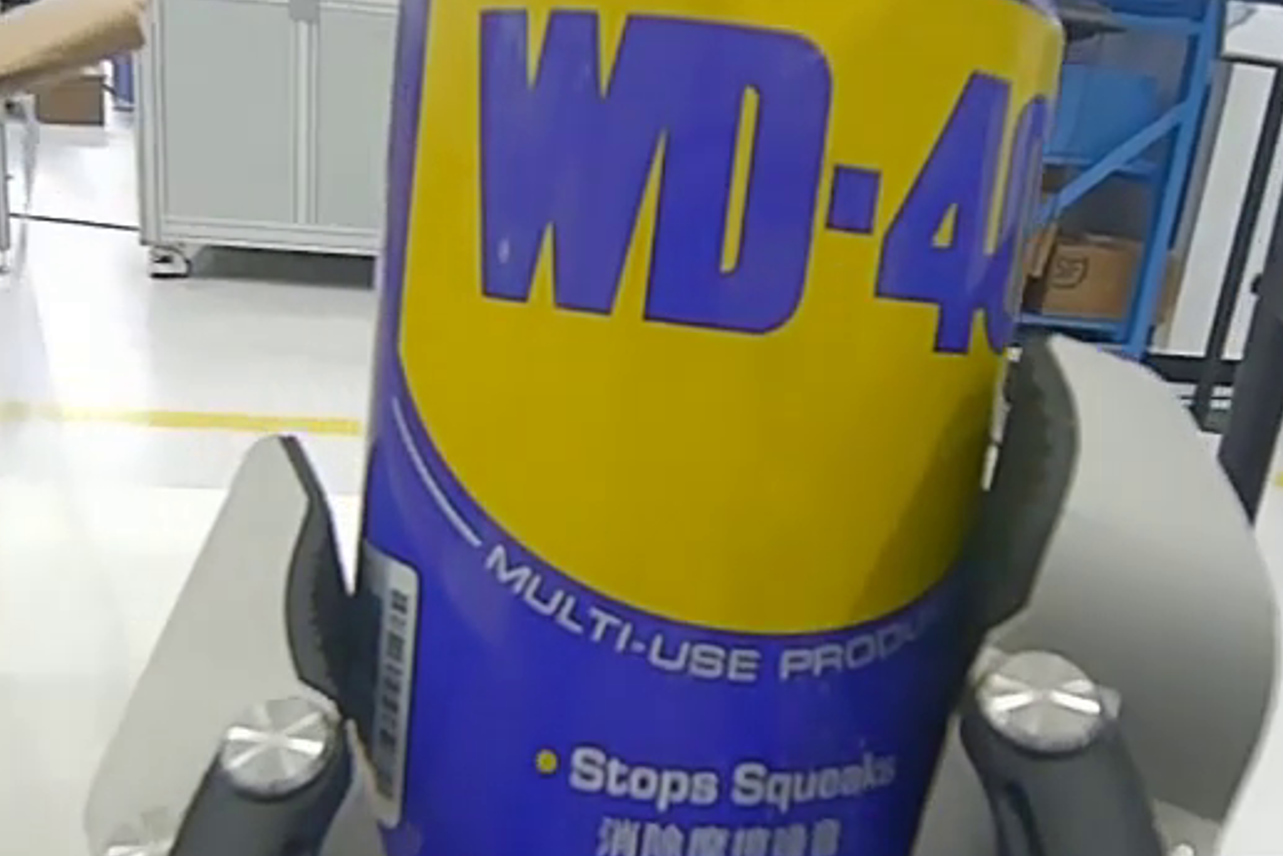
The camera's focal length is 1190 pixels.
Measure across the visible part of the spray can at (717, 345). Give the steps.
Physical size ≈ 5.1 cm
Edge pixels: (379, 295), (993, 386)
Size in pixels = √((993 - 379)² + (386 - 295)²) = 621 px
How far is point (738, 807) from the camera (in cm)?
9.6
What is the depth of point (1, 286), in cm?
327.9
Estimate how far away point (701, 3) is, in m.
0.083
